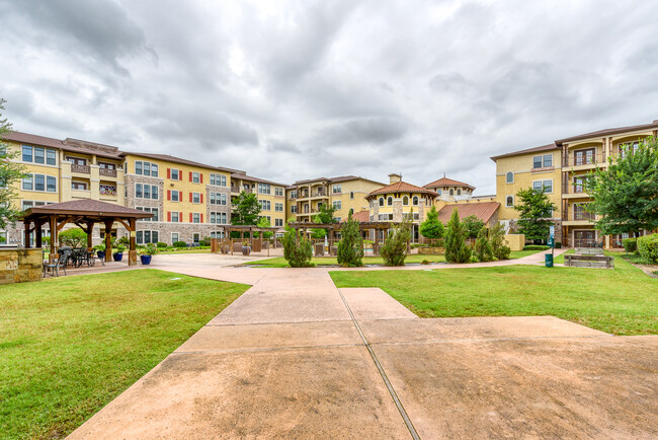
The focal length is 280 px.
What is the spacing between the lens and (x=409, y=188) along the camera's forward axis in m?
36.8

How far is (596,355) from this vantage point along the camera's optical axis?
370cm

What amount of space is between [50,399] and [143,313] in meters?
3.37

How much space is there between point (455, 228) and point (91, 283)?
58.7 ft

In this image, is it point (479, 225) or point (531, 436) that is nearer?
point (531, 436)

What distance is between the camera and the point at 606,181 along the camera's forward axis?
18.8m

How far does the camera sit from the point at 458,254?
56.1ft

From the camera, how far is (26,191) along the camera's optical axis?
30.0 m

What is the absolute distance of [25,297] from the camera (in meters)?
7.64

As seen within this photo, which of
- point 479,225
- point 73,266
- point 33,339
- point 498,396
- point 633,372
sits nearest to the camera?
point 498,396

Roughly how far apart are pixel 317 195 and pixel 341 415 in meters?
49.3

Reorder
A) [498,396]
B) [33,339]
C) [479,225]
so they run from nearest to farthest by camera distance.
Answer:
1. [498,396]
2. [33,339]
3. [479,225]

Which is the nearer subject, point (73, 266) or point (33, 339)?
point (33, 339)

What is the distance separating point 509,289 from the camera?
28.6ft

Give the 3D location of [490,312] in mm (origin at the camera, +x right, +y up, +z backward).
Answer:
(3379, -1938, -5914)

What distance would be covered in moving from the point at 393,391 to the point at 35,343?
5280mm

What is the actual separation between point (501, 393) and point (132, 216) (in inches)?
789

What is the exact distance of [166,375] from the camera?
3.21 metres

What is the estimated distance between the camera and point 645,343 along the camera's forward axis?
13.5 feet

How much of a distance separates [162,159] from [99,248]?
56.9 feet

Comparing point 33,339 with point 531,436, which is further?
point 33,339

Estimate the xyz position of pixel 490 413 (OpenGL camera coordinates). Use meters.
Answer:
(1.41, -1.68, -2.46)

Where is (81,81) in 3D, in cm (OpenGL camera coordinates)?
(-1887, 1054, -2155)
